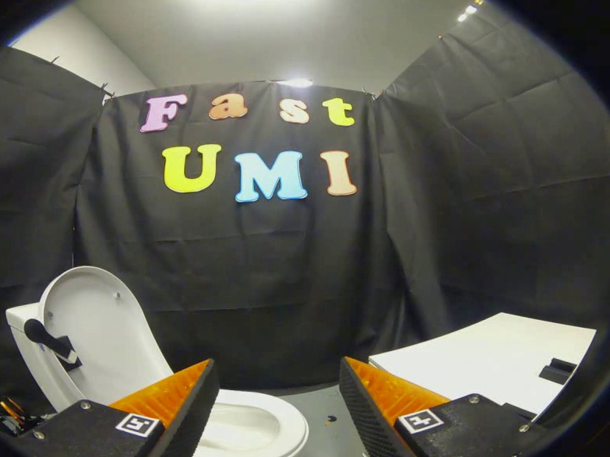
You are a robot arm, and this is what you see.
Could you estimate how far the white worktop near (477, 363) is from the camera? In mm, please.
By my estimate, the white worktop near (477, 363) is 306 mm from the camera.

Could you estimate how far the spot at pixel (187, 242) is from the camera? In mm, please.
By my estimate, the spot at pixel (187, 242) is 1102 mm from the camera.

Could you estimate how far the spot at pixel (294, 363) is from the camera? In mm, please.
By my estimate, the spot at pixel (294, 363) is 1120 mm from the camera.

Could you estimate how far the spot at pixel (311, 332) is from the camera? In mm, please.
By my estimate, the spot at pixel (311, 332) is 1169 mm from the camera.

Could you estimate how far the spot at pixel (178, 297) is from the camera? In mm, please.
By my estimate, the spot at pixel (178, 297) is 1036 mm from the camera.

Could you estimate how far the spot at pixel (463, 305) is from the camera? In mm, please.
By my estimate, the spot at pixel (463, 305) is 816 mm from the camera.

Please verify whether the lens is less than 3000 mm from the spot at pixel (202, 85).
Yes

Judging from the image, how far is the spot at pixel (202, 85) from the white worktop near (477, 363)? In mm, please.
The straight-line distance between the spot at pixel (202, 85) and the white worktop near (477, 363) is 1883 mm.

